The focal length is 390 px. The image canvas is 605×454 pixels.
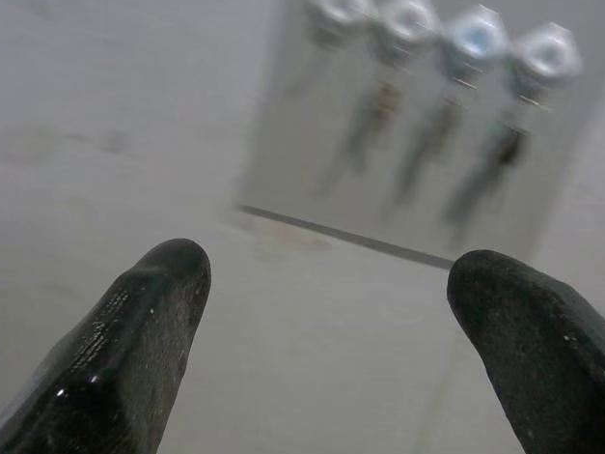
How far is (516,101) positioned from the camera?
0.352 m

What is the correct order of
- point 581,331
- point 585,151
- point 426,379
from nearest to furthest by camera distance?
point 581,331 < point 585,151 < point 426,379

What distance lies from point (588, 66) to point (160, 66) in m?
0.393

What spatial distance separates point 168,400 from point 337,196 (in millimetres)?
333

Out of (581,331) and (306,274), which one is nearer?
(581,331)

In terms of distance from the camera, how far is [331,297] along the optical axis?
0.437 metres

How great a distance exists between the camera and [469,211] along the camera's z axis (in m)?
0.386

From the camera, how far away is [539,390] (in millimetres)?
70

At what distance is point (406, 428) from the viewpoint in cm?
48.0

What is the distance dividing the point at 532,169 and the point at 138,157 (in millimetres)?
396

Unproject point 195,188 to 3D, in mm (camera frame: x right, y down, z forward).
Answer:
(-114, -40, 420)

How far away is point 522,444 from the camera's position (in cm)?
7.5

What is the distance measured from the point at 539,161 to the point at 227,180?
0.306 m

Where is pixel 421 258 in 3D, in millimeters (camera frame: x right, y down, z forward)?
(124, 33, 409)

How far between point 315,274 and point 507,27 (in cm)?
29.4

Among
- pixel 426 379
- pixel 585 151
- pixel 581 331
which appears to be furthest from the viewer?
pixel 426 379

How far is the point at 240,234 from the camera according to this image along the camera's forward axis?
428mm

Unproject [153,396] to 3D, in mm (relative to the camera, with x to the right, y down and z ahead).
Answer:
(-27, 30, 70)

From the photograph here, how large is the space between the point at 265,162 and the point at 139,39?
0.564ft

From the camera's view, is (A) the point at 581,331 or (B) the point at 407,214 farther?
(B) the point at 407,214

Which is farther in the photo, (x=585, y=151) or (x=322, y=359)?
(x=322, y=359)

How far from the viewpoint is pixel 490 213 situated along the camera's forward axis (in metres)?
0.385

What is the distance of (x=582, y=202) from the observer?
1.232 ft
